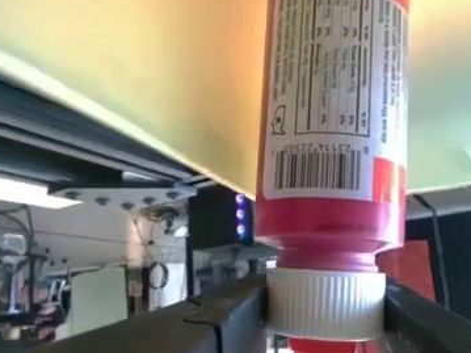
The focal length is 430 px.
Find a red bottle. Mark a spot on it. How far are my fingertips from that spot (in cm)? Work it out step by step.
Where the fingertips would meet: at (326, 291), depth ≈ 10.9 cm
Red bottle: at (332, 101), depth ≈ 9.3 cm
Ahead = object depth - fingertip depth = 9.3 - 10.9 = -1.6 cm
Right of the fingertips ≈ 0.0 cm
Down from the fingertips ≈ -4.4 cm
Straight-line distance = √(ahead² + right² + down²) = √((-1.6)² + 0.0² + (-4.4)²) = 4.7 cm
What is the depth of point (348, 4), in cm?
9.4
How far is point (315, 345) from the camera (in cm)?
9.7
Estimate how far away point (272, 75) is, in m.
0.101
